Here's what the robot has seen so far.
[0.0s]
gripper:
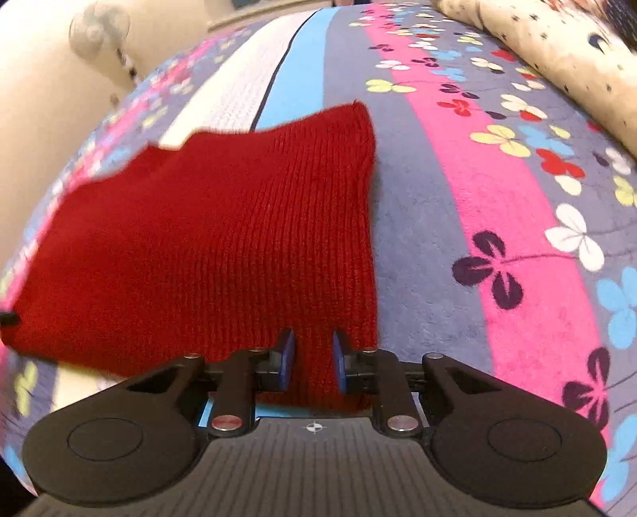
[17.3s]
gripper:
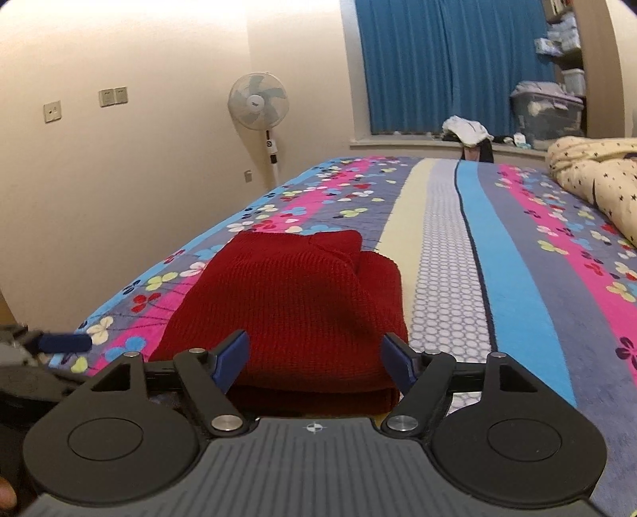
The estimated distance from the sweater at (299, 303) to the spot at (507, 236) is 54 centimeters.
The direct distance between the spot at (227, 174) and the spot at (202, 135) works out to 35 centimeters.
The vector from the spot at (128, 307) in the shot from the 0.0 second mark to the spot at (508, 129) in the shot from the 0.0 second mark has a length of 43 centimeters.
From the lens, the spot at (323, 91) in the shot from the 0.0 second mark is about 41 centimeters away.
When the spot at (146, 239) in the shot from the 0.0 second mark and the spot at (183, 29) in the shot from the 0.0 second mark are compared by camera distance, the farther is the spot at (183, 29) in the shot from the 0.0 second mark.
